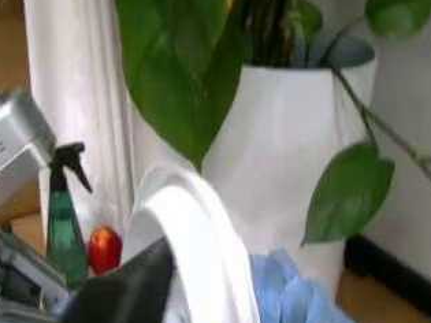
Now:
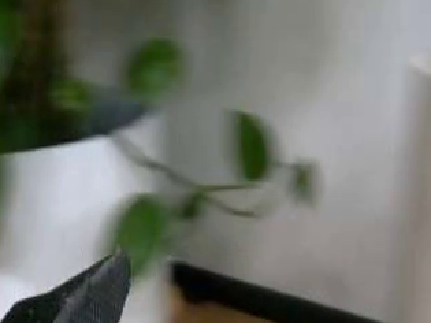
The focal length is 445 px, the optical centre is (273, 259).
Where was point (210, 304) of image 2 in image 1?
[374, 281]
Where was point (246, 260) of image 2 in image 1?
[424, 250]
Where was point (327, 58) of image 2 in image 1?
out of view
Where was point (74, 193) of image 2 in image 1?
[289, 123]
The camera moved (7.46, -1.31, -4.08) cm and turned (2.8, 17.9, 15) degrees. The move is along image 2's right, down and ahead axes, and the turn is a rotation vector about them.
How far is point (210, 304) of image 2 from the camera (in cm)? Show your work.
Match in image 1: (374, 281)
Lens distortion: small, but non-square pixels can throw off triangulation
Depth ~ 109.7 cm
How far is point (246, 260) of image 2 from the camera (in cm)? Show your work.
Match in image 1: (424, 250)
Lens distortion: small
With the camera's turn undone = (424, 250) rotated by (-2.8, -17.9, -15) degrees = (277, 252)
Shift in x = 277 - 246 = 31 px
Pixels from centre = 277 - 273 = 4 px
Depth = (focal length * move right - pixels from centre * move ahead) / shift = (445 * 7.46 - 4 * (-4.08)) / 31 = (3319.7 - (-16.32)) / 31 = 3336.02 / 31 = 107.6 cm
